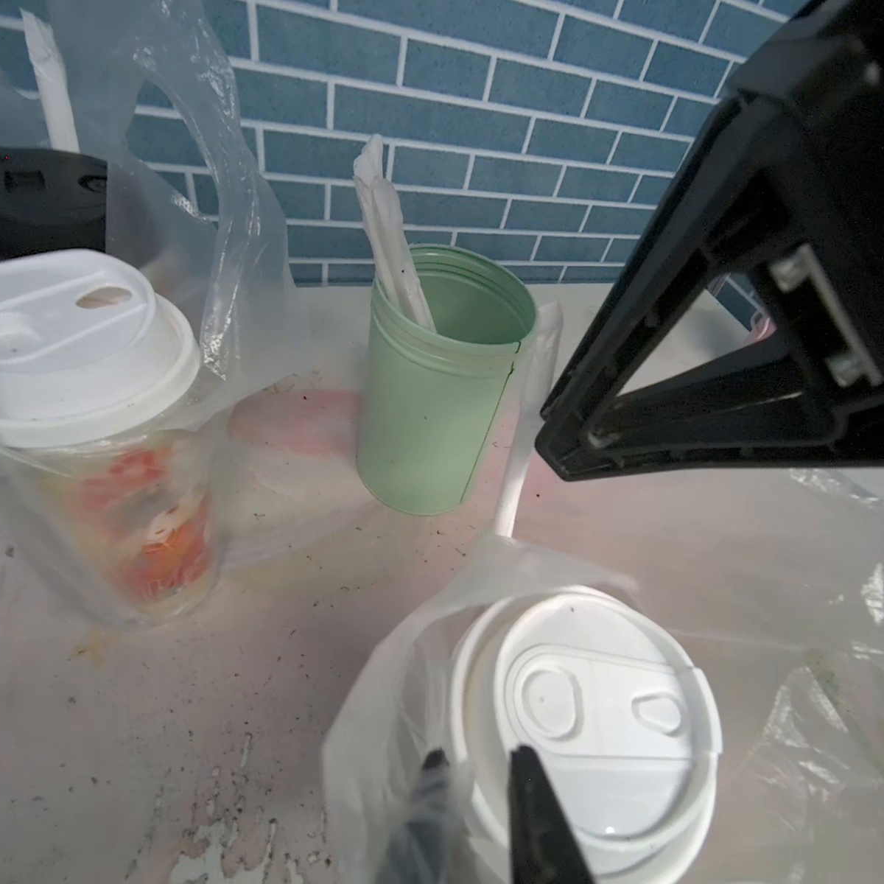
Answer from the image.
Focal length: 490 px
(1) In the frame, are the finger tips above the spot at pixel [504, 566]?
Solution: No.
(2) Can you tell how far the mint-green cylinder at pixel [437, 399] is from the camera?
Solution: 32.1 cm.
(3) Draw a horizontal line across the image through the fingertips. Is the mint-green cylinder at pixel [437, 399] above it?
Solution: Yes.
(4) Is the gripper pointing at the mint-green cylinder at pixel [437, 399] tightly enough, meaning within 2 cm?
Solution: No.
